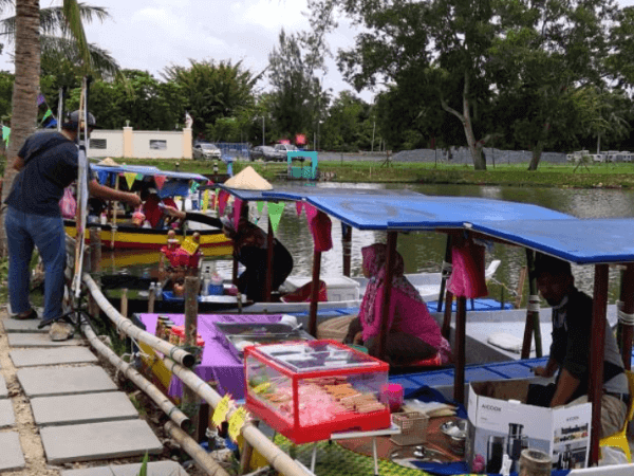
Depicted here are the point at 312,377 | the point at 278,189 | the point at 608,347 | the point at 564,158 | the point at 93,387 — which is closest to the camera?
the point at 312,377

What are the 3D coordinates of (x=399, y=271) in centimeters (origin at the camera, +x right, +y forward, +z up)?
(73, 690, -29)

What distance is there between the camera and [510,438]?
4488mm

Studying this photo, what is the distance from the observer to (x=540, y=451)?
422 centimetres

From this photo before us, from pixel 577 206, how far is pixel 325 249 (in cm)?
2739

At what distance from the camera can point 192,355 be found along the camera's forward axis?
5340mm

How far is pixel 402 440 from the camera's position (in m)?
5.23

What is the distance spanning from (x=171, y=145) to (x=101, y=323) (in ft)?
139

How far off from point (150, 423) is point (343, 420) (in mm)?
2195

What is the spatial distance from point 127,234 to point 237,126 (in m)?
47.5

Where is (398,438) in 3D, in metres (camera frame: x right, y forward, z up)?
(0.55, 5.25, -1.34)

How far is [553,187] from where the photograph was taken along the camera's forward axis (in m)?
44.5

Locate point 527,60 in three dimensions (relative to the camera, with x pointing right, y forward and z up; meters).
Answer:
(11.69, 43.44, 9.82)

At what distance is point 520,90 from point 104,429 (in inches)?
1813

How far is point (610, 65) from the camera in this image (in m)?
44.7

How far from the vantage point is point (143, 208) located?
20188 mm

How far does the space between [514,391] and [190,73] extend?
6401 centimetres

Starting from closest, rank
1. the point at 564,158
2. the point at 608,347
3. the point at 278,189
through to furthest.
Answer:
the point at 608,347, the point at 278,189, the point at 564,158

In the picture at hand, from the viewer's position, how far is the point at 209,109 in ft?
221

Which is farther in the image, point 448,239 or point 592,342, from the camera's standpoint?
point 448,239

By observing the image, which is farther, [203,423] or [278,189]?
[278,189]

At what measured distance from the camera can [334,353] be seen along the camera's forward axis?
4828mm

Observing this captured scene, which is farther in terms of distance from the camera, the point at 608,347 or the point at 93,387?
the point at 93,387
